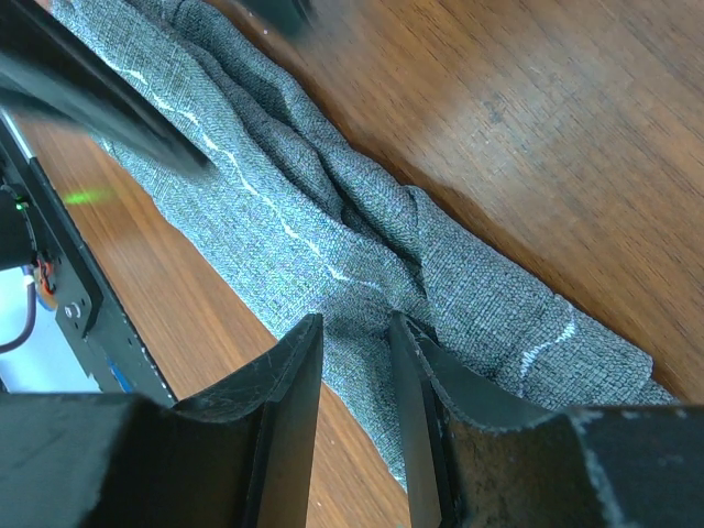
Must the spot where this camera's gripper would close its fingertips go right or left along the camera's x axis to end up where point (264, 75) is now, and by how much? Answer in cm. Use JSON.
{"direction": "left", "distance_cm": 3.2}

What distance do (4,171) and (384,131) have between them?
0.378 m

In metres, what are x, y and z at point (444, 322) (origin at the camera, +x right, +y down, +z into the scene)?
(0.023, 0.014, 0.117)

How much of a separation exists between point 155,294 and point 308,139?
18.5 centimetres

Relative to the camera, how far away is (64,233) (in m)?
0.335

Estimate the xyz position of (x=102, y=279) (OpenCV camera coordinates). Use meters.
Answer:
(-0.193, 0.007, 0.320)

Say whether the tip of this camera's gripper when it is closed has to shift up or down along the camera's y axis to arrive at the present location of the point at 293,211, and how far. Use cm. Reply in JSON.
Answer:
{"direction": "up", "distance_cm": 3.7}

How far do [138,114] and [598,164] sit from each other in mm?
107

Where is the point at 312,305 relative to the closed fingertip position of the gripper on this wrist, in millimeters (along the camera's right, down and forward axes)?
(-15, -6, 2)

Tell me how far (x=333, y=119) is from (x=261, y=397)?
0.106 metres

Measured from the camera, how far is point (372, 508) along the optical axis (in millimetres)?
201

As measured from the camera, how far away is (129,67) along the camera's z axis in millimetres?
153

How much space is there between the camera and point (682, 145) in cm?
9.5

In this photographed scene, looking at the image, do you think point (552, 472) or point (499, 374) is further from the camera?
point (499, 374)

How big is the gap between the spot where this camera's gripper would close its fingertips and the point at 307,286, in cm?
2.1

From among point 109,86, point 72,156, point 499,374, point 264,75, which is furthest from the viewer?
point 72,156

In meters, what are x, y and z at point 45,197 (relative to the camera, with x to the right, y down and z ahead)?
(-0.250, -0.058, 0.340)

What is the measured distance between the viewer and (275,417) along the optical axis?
70 mm

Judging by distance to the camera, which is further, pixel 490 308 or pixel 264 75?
pixel 264 75

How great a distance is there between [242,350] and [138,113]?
0.527 ft

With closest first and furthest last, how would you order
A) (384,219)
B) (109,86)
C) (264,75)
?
(109,86) → (384,219) → (264,75)

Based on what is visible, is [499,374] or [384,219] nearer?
[499,374]

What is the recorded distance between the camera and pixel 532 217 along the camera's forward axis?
0.119m

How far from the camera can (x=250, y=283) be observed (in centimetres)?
16.4

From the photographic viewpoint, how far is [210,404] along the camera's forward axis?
0.073m

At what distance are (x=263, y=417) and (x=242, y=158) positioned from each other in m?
0.101

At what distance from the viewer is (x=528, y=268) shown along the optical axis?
12.4 centimetres
